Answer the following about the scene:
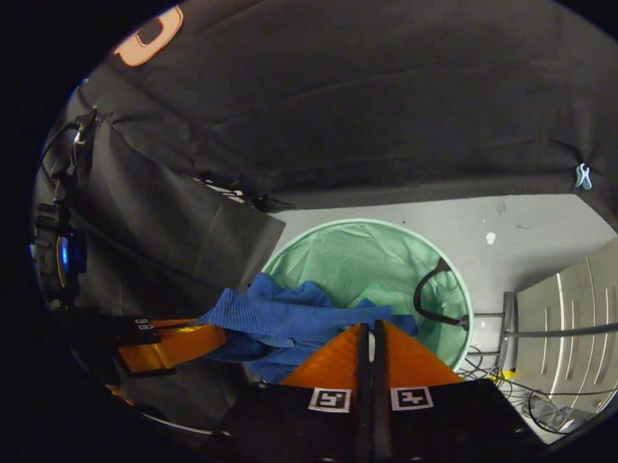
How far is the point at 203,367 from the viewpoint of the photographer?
28.61 inches

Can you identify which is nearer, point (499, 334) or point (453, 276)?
point (453, 276)

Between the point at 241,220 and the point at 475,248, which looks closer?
the point at 475,248

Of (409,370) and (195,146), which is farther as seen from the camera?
(195,146)

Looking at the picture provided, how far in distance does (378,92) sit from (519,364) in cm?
98.3

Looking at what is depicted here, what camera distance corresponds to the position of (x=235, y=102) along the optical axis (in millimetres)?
552

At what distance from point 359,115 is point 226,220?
28.91 inches

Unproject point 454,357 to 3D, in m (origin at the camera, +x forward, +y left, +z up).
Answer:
(0.253, -0.206, -0.226)

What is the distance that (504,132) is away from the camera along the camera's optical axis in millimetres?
461

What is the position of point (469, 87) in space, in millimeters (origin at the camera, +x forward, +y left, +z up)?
(373, -375, 431)

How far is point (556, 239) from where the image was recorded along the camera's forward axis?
50.5cm

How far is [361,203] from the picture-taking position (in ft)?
3.369

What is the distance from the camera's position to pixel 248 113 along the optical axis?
0.598 m

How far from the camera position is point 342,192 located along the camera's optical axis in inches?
37.84

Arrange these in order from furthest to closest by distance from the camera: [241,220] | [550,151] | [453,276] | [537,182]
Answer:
[241,220] → [537,182] → [550,151] → [453,276]

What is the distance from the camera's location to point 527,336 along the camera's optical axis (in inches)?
13.54

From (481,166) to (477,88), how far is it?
1.224ft

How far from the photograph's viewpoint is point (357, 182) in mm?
877

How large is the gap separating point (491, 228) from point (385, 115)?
0.640 metres

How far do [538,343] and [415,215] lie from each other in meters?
0.753

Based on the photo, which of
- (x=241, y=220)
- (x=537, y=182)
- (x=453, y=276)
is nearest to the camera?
(x=453, y=276)

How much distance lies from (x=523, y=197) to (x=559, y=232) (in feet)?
0.792

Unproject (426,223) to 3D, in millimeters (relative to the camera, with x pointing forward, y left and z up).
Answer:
(868, -481, 38)
